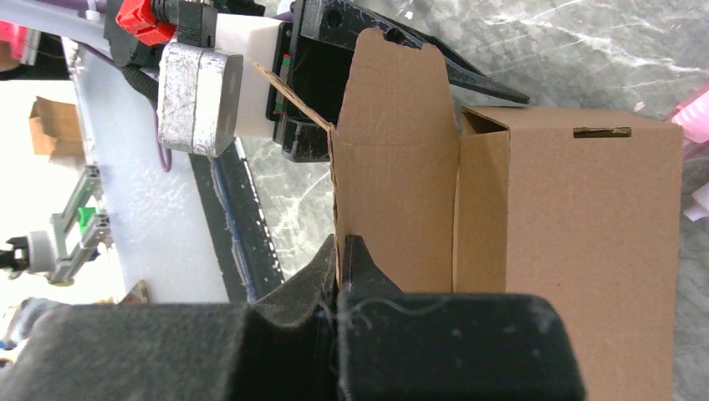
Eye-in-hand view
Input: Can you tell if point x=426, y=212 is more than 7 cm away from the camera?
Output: yes
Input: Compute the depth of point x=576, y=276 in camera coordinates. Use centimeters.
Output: That's 15.1 cm.
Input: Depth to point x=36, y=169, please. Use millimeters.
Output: Around 2262 mm.
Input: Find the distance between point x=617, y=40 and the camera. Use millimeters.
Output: About 208 mm.
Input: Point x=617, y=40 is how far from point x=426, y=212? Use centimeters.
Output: Just about 15.9 cm.
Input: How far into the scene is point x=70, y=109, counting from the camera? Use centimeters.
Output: 229.2 cm, roughly.
